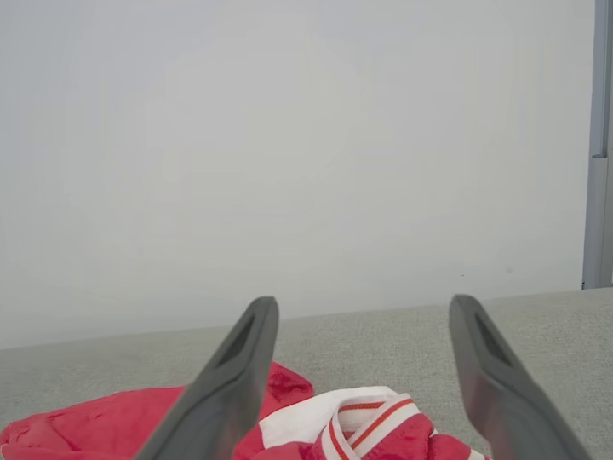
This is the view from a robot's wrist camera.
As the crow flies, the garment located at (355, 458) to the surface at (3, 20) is 642 millimetres.
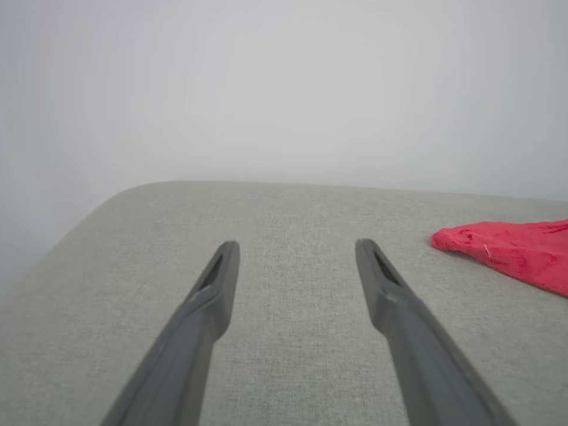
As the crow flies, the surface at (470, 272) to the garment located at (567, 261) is 93 millimetres.
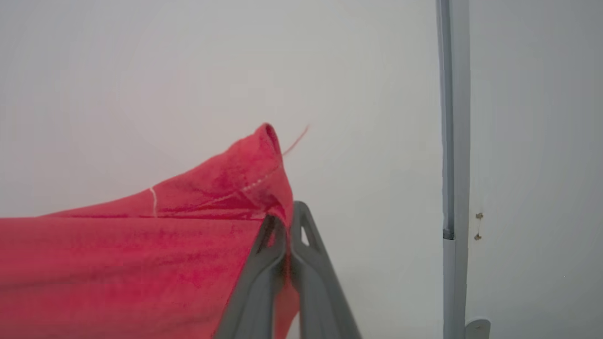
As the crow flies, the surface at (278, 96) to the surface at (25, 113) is 310 millimetres.
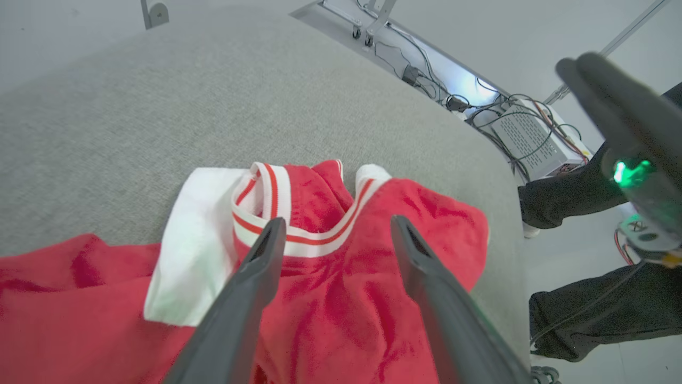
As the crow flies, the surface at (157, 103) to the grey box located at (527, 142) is 1069 millimetres.
